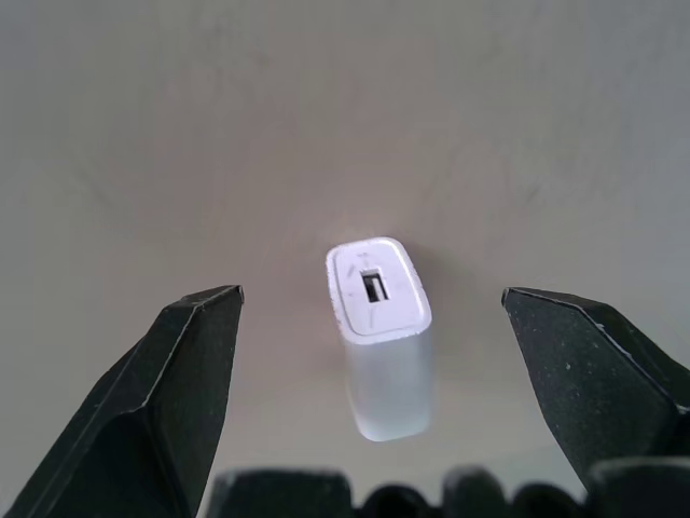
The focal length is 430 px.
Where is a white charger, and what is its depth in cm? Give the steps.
Pixel: (382, 310)
Edge pixels: (368, 240), (405, 435)
Size in pixels = √((405 − 368)² + (435 − 240)²) = 198 px
True size ≈ 5.1 cm
Depth = focal length × true size ÷ size in pixels = 430 × 5.1 ÷ 198 = 11.1 cm
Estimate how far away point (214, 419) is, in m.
0.084
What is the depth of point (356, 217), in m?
0.121
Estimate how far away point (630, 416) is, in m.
0.065
